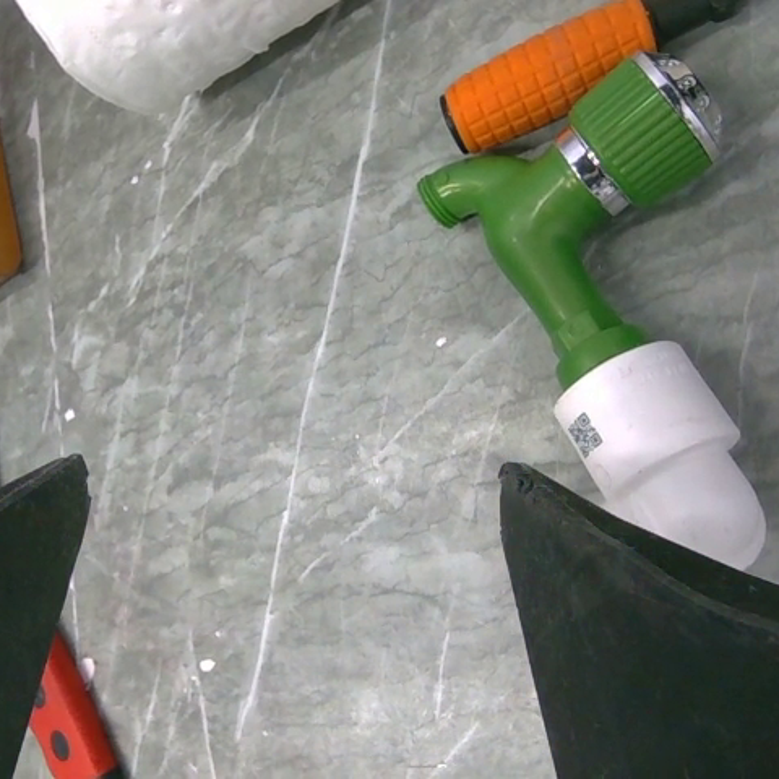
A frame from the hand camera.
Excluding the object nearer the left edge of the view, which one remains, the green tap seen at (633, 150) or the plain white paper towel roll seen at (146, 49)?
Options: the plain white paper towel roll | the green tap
the green tap

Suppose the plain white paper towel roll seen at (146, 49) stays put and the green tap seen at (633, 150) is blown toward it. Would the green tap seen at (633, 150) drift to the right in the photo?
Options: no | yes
no

